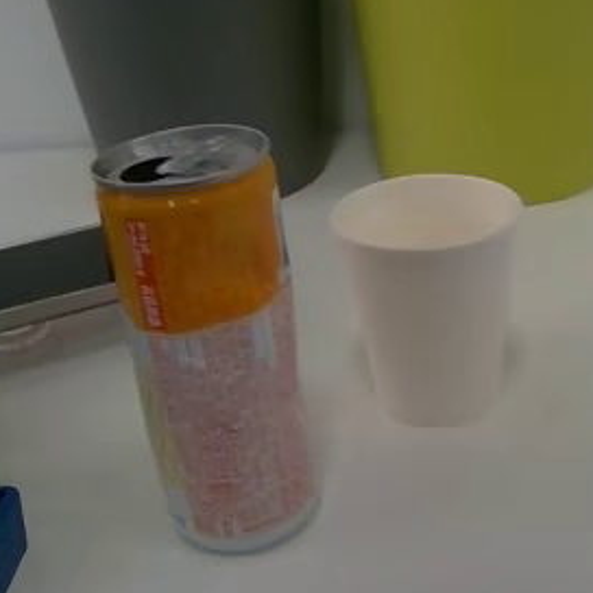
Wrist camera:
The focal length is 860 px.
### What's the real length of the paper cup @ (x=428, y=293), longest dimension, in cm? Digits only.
10.1

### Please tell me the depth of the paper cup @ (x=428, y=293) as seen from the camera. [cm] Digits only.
29.9

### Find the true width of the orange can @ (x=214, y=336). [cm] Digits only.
4.9

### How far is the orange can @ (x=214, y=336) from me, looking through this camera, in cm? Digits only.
24.6

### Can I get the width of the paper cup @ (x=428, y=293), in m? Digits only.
0.057

